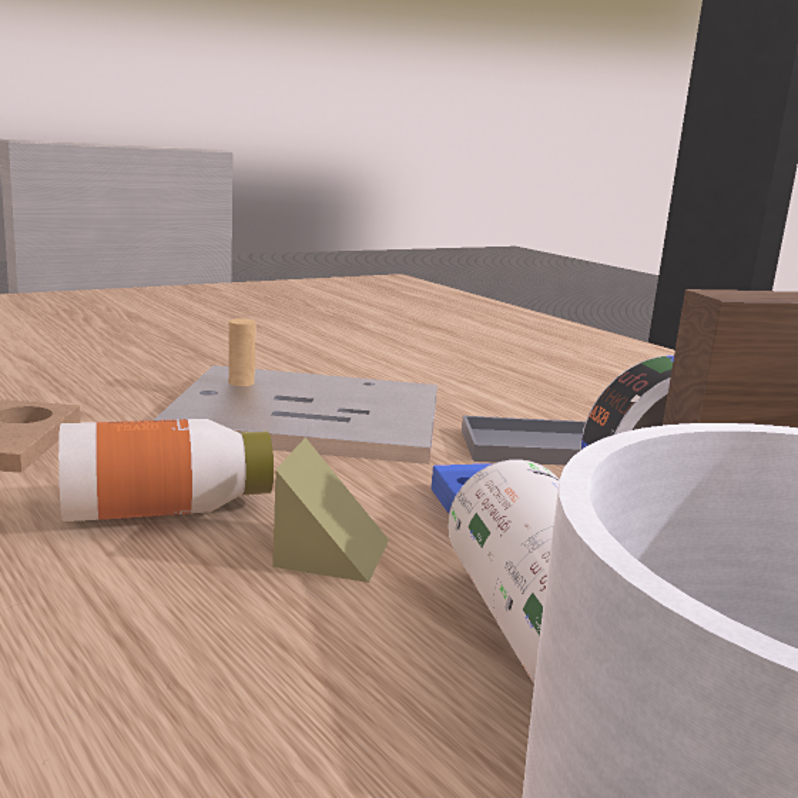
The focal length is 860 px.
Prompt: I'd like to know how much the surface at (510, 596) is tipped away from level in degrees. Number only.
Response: 76

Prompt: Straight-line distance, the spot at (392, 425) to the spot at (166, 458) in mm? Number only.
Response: 168

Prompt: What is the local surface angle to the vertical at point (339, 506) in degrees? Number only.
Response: 43

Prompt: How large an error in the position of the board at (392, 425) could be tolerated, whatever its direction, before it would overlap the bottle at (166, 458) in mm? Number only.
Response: 60

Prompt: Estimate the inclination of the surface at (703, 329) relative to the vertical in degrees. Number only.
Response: 0

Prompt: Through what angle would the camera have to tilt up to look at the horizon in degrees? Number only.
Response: 17

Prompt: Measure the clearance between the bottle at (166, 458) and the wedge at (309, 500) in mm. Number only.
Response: 17

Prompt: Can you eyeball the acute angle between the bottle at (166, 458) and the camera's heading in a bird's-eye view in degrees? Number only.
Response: 71

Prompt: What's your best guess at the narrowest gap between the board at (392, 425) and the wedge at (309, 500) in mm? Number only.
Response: 94

